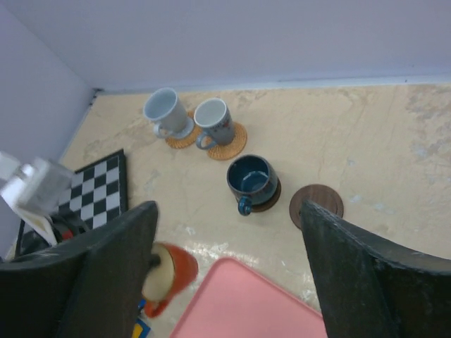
Question: How far do I shift left or right to line up with the pink tray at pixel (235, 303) (m)? Reply in plain English.
Answer: I'd say 0.009 meters right.

Question: Am I to the right of the navy cup at pixel (252, 179), meaning I should slide left?
Answer: No.

Question: Please estimate the fingertips' distance from the dark coaster at pixel (320, 193). Measure in m. Reply in plain English.
Answer: Looks like 0.370 meters.

Question: What's the horizontal offset of the orange cup at pixel (168, 279) from the tool tip in this view (m)? Reply in plain English.
Answer: I'd say 0.064 meters left.

Question: Project the fingertip-to-orange cup at pixel (168, 279) vector onto the approach axis: how long is it (m)? Reply in plain English.
Answer: 0.017 meters along the approach axis.

Question: How far does the navy cup at pixel (252, 179) lie from the point of view of this shot (m)? Reply in plain English.
Answer: Close to 0.537 meters.

Question: If we only count the gripper's forward direction, how far is the pink tray from the fingertips (m)? Reply in plain English.
Answer: 0.044 meters ahead.

